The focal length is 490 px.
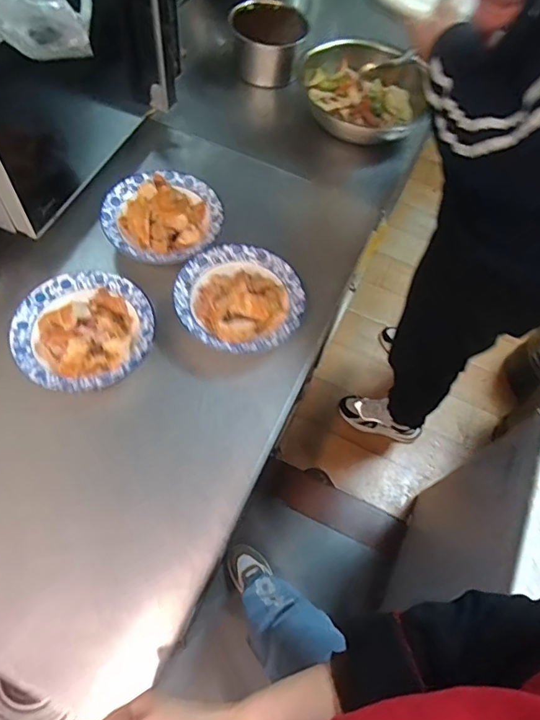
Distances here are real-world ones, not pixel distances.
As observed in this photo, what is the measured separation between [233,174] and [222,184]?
2.7 centimetres

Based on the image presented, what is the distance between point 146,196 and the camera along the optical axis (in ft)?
2.258

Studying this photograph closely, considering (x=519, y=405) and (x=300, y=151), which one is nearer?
(x=300, y=151)

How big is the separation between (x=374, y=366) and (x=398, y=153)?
0.764 metres

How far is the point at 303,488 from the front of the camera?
1.307 meters

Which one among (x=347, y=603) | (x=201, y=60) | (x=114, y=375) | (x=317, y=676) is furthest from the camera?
(x=347, y=603)

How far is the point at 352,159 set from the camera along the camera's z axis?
36.54 inches

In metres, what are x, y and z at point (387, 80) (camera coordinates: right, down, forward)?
(0.205, -0.488, 0.857)

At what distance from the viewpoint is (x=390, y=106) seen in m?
0.858

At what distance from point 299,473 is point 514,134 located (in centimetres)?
99.6

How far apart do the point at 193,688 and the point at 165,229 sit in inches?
37.66

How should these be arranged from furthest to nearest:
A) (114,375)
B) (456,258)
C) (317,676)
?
(456,258) → (114,375) → (317,676)

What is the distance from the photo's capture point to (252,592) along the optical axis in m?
1.084

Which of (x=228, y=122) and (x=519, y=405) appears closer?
(x=228, y=122)

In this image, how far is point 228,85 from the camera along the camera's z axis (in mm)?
918

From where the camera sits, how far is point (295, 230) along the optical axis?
0.832m

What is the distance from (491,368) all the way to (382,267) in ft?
1.494

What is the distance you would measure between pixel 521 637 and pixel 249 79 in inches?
36.77

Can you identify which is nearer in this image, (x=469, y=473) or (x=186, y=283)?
(x=186, y=283)

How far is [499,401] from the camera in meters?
1.428

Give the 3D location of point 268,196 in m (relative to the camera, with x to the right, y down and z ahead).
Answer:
(-0.003, -0.277, 0.831)

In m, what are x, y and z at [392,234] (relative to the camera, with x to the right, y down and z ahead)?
(0.431, -0.443, 1.729)

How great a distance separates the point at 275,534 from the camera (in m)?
1.248
